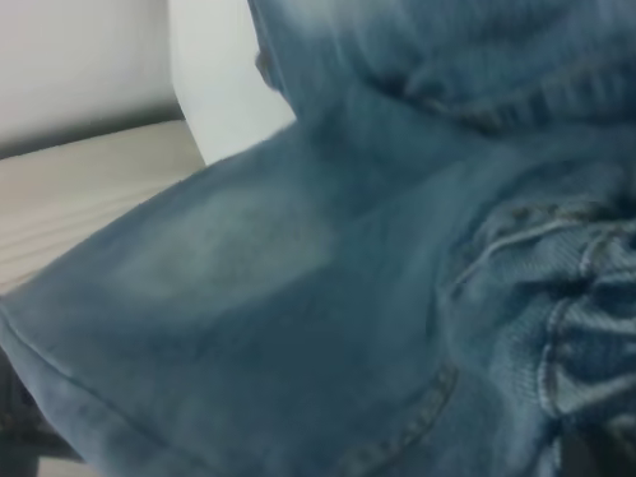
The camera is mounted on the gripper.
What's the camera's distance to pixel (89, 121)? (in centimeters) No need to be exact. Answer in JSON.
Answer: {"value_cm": 107}
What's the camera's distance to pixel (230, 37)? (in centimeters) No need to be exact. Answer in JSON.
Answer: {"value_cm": 66}
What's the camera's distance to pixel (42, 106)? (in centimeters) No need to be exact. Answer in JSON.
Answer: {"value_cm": 100}
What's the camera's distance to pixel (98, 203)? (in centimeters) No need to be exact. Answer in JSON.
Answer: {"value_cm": 103}
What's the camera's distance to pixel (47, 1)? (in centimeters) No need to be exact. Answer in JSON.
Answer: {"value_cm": 83}
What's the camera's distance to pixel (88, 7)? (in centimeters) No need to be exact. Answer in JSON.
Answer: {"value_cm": 87}
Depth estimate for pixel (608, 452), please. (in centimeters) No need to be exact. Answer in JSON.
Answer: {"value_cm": 11}
